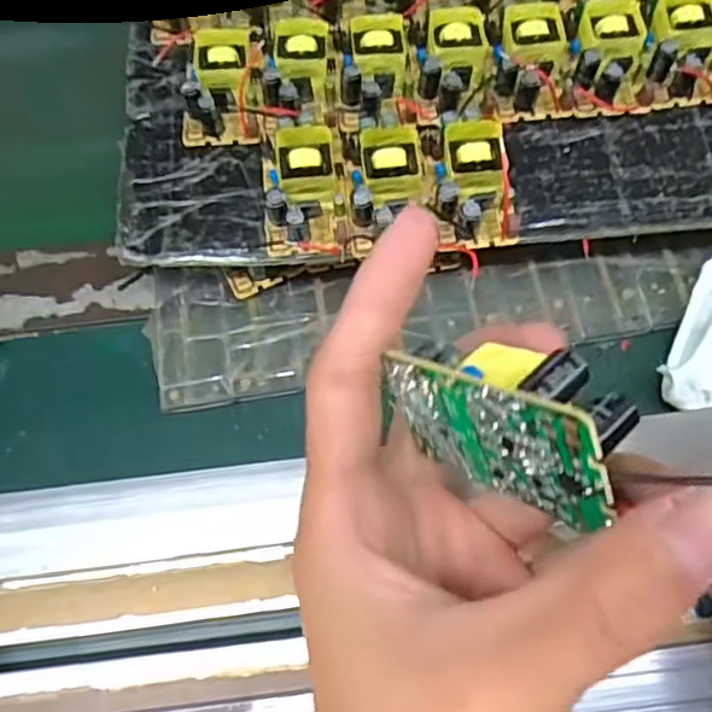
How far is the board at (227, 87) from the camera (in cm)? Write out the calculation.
Endpoints: (225, 27), (220, 145)
Real span ≈ 5.6 cm
Apparent span = √((225 - 220)² + (145 - 27)²) = 118 px
Focal length ≈ 700 px
Depth = focal length × real span / apparent span = 700 × 5.6 / 118 = 33.2 cm
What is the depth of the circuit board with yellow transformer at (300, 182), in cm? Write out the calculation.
Endpoints: (302, 124), (308, 253)
Real span ≈ 5.7 cm
Apparent span = √((308 - 302)² + (253 - 124)²) = 129 px
Depth = focal length × real span / apparent span = 700 × 5.7 / 129 = 30.9 cm
